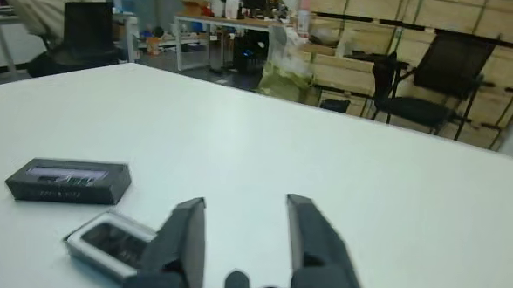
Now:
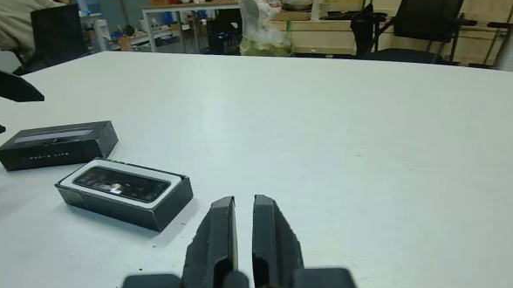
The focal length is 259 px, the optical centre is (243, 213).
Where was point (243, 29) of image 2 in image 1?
[269, 53]
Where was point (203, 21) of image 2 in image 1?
[231, 35]
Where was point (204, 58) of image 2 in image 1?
[228, 92]
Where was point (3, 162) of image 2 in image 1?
[12, 191]
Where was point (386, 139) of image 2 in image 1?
[393, 231]
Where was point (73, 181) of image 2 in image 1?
[80, 238]
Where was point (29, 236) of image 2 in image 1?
out of view
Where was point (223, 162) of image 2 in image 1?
[231, 230]
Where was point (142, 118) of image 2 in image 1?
[158, 156]
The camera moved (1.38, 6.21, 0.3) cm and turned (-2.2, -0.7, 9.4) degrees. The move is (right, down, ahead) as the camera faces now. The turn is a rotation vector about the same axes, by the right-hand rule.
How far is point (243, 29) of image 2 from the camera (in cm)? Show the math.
Match in image 1: (269, 53)
Lens distortion: small
With the camera's turn undone = (269, 53) rotated by (2.2, 0.7, -9.4) degrees = (245, 36)
Disparity in y = 36 - 29 = 7 px, too small to triangulate
Depth ≈ 214.2 cm
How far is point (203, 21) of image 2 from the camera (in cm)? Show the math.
Match in image 1: (231, 35)
Lens distortion: small
With the camera's turn undone = (231, 35) rotated by (2.2, 0.7, -9.4) degrees = (203, 24)
Disparity in y = 24 - 21 = 3 px, too small to triangulate
Depth ≈ 348.8 cm
